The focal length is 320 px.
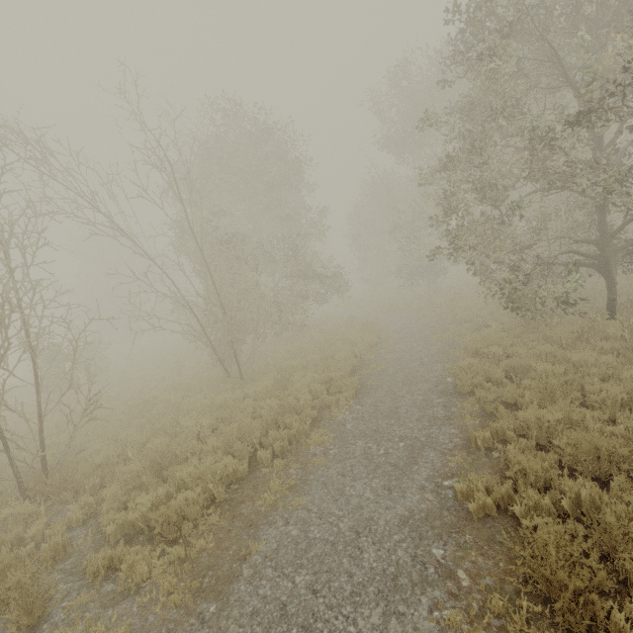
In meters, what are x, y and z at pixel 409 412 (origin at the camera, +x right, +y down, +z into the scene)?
(2.35, 2.42, 7.96)

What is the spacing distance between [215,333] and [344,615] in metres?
12.9

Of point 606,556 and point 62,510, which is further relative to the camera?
point 62,510

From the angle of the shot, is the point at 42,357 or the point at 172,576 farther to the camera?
the point at 42,357

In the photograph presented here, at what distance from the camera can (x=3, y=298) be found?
6695 mm

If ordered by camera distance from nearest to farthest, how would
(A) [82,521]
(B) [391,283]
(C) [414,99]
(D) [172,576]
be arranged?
(D) [172,576]
(A) [82,521]
(C) [414,99]
(B) [391,283]

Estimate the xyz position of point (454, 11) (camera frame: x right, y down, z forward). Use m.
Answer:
(3.63, -8.02, 8.32)

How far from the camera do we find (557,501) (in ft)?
14.0

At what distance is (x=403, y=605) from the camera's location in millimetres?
3611

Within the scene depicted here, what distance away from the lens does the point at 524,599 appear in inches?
134

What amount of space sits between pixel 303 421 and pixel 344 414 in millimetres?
1331

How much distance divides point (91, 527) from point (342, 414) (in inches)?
226

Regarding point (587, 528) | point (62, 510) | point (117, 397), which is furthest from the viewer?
point (117, 397)

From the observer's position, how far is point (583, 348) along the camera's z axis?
884 centimetres

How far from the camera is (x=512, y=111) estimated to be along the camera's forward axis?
29.5 ft

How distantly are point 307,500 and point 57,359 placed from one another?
17.1 meters

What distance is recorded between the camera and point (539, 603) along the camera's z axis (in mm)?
3348

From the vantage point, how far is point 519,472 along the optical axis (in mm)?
4730

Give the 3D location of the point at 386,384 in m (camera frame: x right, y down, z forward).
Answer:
(2.23, 2.16, 10.10)

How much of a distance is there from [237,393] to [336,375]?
11.0 feet

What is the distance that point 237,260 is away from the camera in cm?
1576

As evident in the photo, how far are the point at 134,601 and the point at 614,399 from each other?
28.2 feet

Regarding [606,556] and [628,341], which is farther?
[628,341]
